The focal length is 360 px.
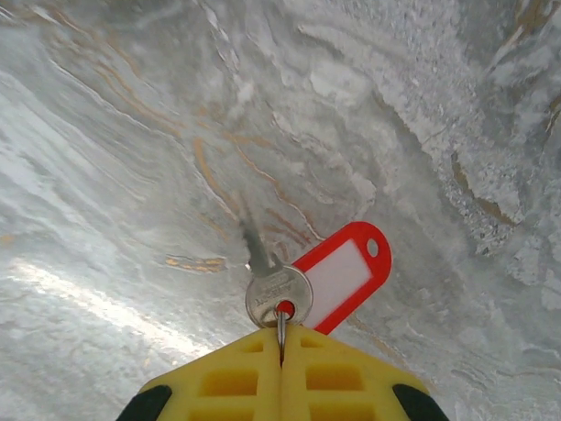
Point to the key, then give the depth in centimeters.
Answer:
(269,288), 10.9 centimeters

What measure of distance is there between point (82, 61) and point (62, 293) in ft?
0.306

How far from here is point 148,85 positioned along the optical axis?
0.462 feet

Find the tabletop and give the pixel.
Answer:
(82, 297)

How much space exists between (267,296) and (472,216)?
0.094 m

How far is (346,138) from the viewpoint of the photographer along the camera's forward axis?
0.144 metres

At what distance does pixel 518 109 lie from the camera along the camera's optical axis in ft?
0.478

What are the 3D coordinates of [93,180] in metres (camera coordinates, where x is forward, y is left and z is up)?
(0.142, 0.075, 0.012)

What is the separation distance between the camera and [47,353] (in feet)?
0.473

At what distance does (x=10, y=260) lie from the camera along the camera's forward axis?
14.2 cm

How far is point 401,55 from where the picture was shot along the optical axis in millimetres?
143

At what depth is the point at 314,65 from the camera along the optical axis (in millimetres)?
142

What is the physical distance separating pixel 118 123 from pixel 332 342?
0.117 metres

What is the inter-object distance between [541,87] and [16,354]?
240mm

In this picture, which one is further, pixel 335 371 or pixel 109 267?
pixel 109 267

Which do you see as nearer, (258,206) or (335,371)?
(335,371)

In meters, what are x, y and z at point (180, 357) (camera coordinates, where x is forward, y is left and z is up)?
(0.146, 0.041, -0.060)

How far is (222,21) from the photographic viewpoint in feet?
0.461
